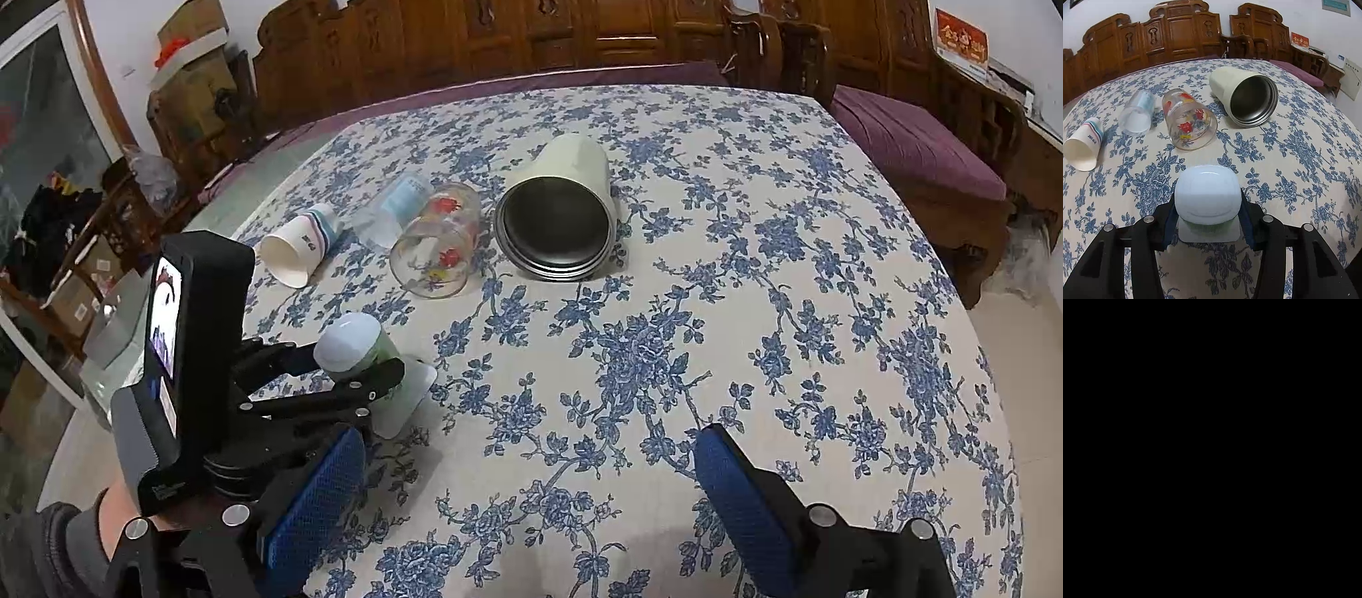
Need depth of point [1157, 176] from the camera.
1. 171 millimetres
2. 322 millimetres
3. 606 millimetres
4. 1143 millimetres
1. 171 millimetres
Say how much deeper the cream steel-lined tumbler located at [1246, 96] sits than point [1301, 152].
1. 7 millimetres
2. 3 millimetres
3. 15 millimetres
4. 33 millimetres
4. 33 millimetres
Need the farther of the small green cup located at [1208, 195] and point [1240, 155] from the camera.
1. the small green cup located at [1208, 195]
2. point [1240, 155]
2. point [1240, 155]
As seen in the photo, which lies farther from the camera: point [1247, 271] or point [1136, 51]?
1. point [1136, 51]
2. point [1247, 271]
1. point [1136, 51]
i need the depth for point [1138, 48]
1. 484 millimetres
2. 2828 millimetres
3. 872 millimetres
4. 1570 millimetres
3. 872 millimetres
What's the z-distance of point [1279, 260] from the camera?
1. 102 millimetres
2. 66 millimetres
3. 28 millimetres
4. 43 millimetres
4. 43 millimetres
